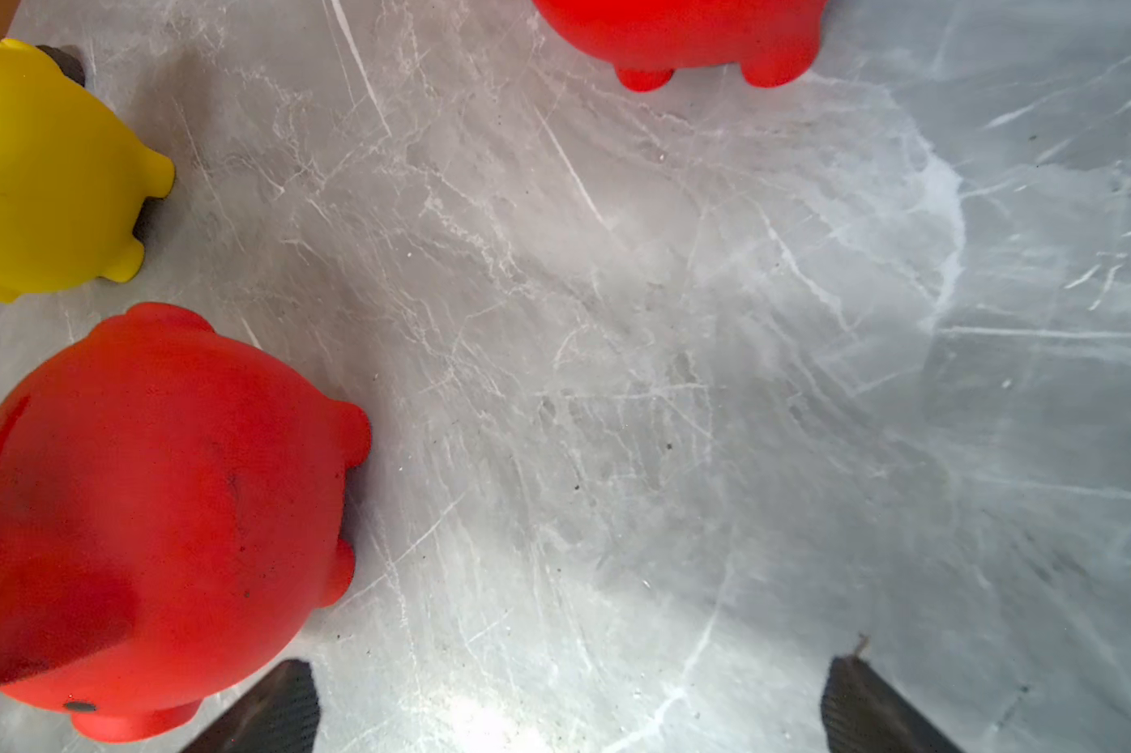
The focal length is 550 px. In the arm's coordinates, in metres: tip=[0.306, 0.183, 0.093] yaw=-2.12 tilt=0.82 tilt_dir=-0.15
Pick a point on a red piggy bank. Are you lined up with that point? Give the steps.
Red piggy bank: pixel (135, 554)
Going straight down, the gripper lands at: (674, 627)
Gap right in the picture ≈ -0.122 m
Gap up in the picture ≈ 0.019 m
Picture right, in the arm's axes = (cos(yaw), sin(yaw)) = (cos(-2.12), sin(-2.12)) = (-0.522, -0.853)
Picture up, in the arm's axes = (-sin(yaw), cos(yaw)) = (0.853, -0.522)
Move = gap right × picture right + gap up × picture up = -0.122 × (-0.522, -0.853) + 0.019 × (0.853, -0.522) = (0.080, 0.094) m
Target = tip + move = (0.306, 0.183) + (0.080, 0.094) = (0.386, 0.277) m
Length of the move = √(0.080² + 0.094²) = 0.123 m
Lined up (within 0.02 m)? 0.123 ≥ 0.02, so no
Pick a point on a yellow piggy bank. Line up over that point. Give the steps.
Yellow piggy bank: pixel (0, 172)
Going straight down, the gripper lands at: (674, 627)
Gap right in the picture ≈ -0.293 m
Gap up in the picture ≈ 0.177 m
Picture right, in the arm's axes = (cos(yaw), sin(yaw)) = (cos(-2.12), sin(-2.12)) = (-0.522, -0.853)
Picture up, in the arm's axes = (-sin(yaw), cos(yaw)) = (0.853, -0.522)
Move = gap right × picture right + gap up × picture up = -0.293 × (-0.522, -0.853) + 0.177 × (0.853, -0.522) = (0.304, 0.158) m
Target = tip + move = (0.306, 0.183) + (0.304, 0.158) = (0.610, 0.341) m
Length of the move = √(0.304² + 0.158²) = 0.343 m
Lined up already (within 0.02 m)? 0.343 ≥ 0.02, so no
